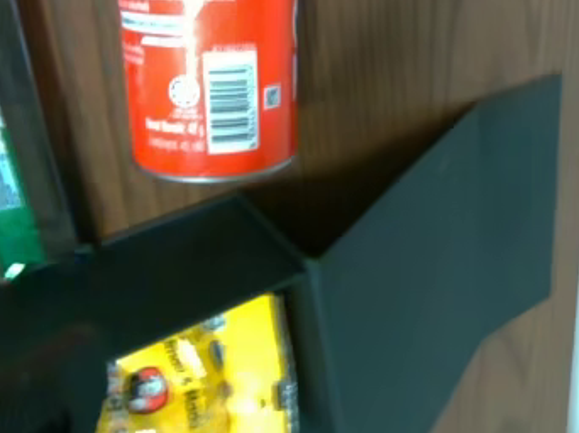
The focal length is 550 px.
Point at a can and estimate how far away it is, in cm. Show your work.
Pixel: (205, 24)
Edge pixels: (121, 29), (293, 29)
Apparent span = 293 − 121 = 172 px
Real span ≈ 6.1 cm
Depth = focal length × real span / apparent span = 550 × 6.1 / 172 = 19.5 cm
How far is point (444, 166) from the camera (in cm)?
31.4
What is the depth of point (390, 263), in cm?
27.3
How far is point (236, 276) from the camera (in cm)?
22.5
